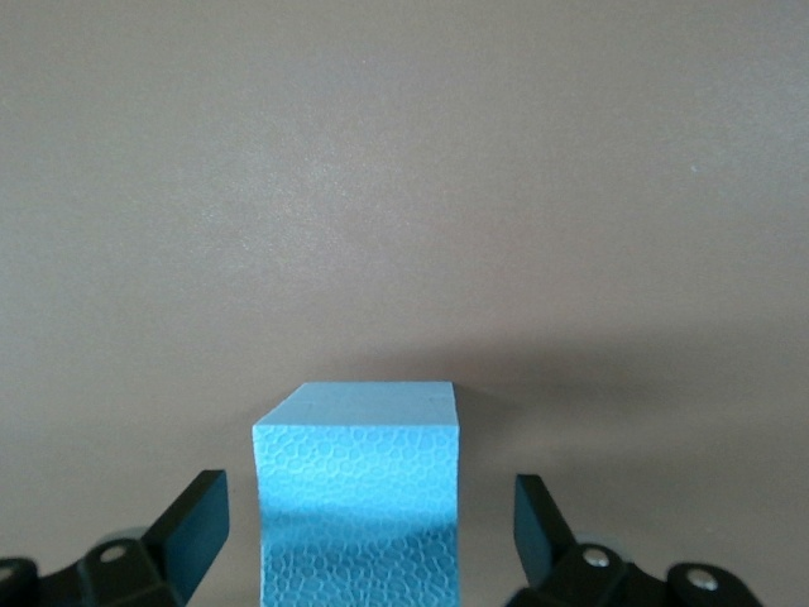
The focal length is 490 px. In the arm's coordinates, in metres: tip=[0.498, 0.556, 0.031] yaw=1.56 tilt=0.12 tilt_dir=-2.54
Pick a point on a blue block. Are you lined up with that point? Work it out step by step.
Blue block: pixel (358, 458)
Where the gripper would land: (375, 483)
Error right in the image ≈ -0.001 m
Error up in the image ≈ 0.017 m
Image right, in the arm's axes = (cos(yaw), sin(yaw)) = (cos(1.56), sin(1.56)) = (0.011, 1.000)
Image up, in the arm's axes = (-sin(yaw), cos(yaw)) = (-1.000, 0.011)
Move = error right * image right + error up * image up = -0.001 * (0.011, 1.000) + 0.017 * (-1.000, 0.011) = (-0.017, -0.001) m
Goal = tip + move = (0.498, 0.556) + (-0.017, -0.001) = (0.481, 0.555) m
Distance to move = sqrt((-0.017)^2 + (-0.001)^2) = 0.017 m
Lined up (within 0.02 m)? 0.017 < 0.02, so yes
